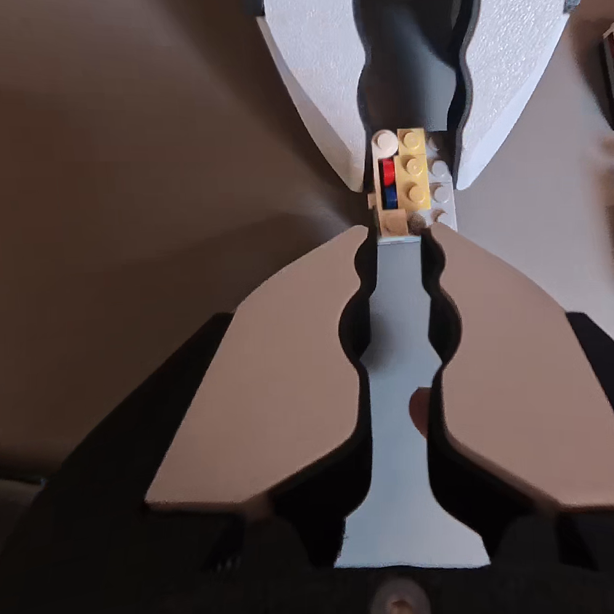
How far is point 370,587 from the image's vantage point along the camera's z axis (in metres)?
0.054

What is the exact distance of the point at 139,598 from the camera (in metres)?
0.062

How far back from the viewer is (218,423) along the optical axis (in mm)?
80

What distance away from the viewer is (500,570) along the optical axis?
0.172ft

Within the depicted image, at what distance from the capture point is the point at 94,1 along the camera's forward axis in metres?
0.166

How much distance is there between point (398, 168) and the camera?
0.140m

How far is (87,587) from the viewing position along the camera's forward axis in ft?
0.210

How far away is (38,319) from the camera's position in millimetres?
171
